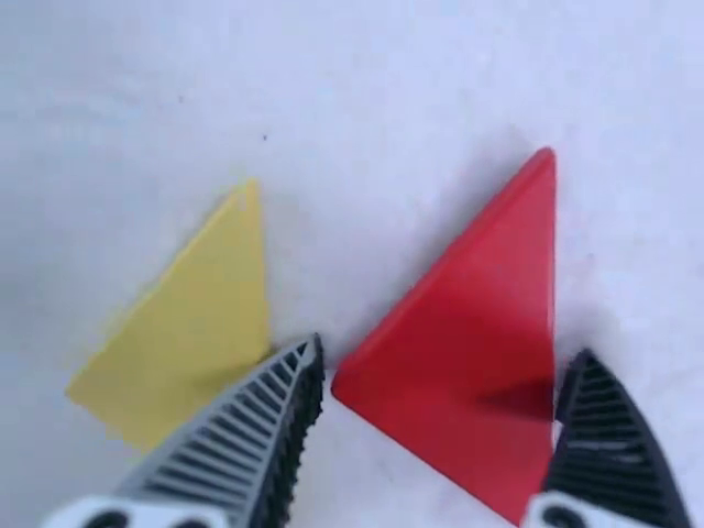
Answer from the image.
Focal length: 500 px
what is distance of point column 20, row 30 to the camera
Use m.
0.101 m.
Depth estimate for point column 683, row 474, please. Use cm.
12.7 cm.
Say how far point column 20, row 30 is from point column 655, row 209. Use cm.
13.6 cm.
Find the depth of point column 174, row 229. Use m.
0.114 m.
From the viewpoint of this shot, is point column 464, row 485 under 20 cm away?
Yes.
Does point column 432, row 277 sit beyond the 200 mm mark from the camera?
No.
